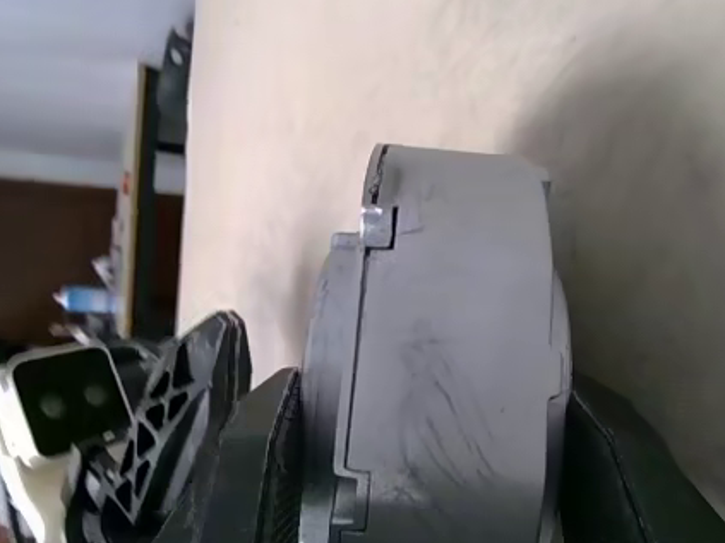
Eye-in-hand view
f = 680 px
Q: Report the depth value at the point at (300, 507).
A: around 9 cm
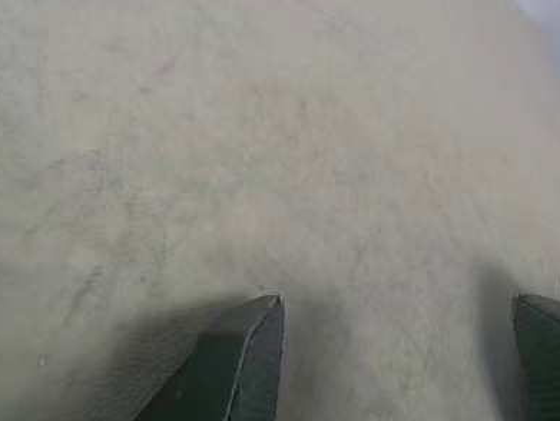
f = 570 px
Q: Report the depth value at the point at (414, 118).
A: around 20 cm
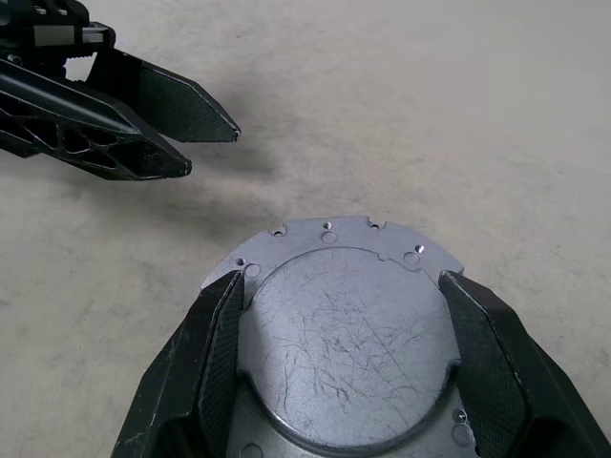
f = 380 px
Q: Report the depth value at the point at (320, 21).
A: around 29 cm
